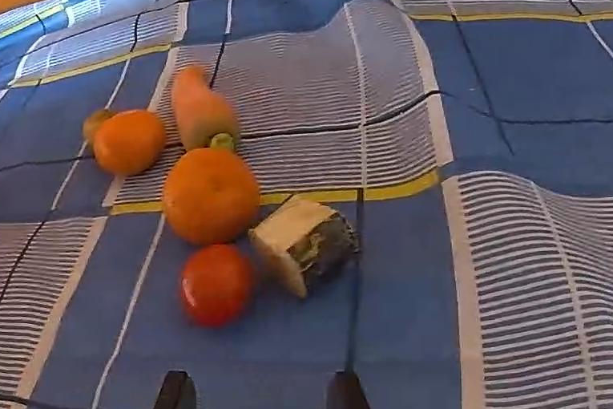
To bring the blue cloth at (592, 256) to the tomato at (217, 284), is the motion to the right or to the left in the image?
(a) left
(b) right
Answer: (a) left
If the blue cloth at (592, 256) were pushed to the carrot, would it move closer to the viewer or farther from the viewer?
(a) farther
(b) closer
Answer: (a) farther
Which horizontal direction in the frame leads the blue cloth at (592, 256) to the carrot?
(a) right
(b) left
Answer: (b) left
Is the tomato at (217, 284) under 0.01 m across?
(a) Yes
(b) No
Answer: (b) No
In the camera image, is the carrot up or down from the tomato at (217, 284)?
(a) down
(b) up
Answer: (b) up
